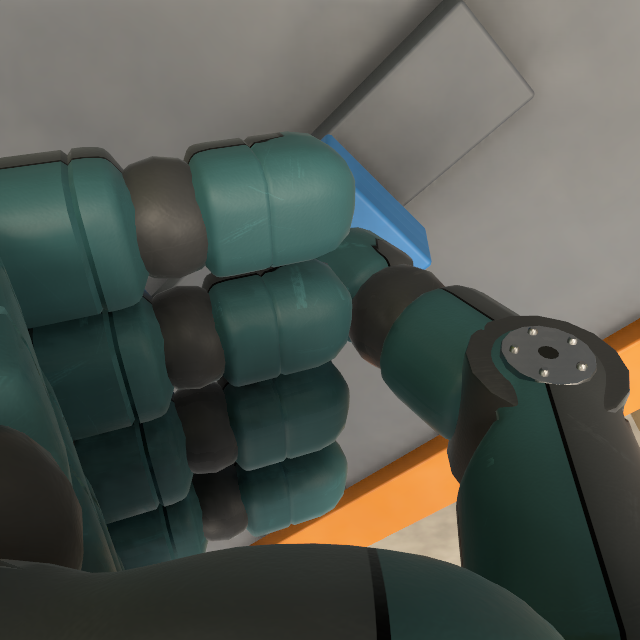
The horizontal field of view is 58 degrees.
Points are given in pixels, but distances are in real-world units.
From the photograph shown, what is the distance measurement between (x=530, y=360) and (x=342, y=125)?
0.167 metres

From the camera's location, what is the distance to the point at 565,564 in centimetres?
8.1

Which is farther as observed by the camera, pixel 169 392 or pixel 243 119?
pixel 243 119

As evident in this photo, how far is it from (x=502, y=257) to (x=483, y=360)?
0.688 feet

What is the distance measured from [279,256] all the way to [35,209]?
4.2cm

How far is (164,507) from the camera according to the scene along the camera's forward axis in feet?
0.471

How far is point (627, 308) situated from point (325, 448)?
243mm

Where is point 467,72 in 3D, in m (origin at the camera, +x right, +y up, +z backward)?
(0.060, 0.100, -0.233)

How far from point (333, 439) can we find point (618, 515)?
0.074 meters

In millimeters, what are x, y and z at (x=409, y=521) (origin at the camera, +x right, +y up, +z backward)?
(67, -150, -431)

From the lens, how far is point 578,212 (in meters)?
0.293

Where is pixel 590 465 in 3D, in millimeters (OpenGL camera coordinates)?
(43, -23, -93)

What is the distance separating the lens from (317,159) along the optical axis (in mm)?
105

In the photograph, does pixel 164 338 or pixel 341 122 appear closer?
pixel 164 338

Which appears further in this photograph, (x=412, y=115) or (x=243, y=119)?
(x=243, y=119)

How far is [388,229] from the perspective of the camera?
21.8cm

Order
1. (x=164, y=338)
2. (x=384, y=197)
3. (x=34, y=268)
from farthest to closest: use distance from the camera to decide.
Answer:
(x=384, y=197), (x=164, y=338), (x=34, y=268)

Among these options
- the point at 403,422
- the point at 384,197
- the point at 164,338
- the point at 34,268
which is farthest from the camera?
the point at 403,422

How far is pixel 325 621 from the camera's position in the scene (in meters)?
0.030

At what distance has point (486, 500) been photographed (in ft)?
0.318

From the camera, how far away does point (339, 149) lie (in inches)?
8.77

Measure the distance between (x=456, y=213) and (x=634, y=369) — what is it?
143 millimetres

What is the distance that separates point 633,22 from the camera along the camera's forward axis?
241mm
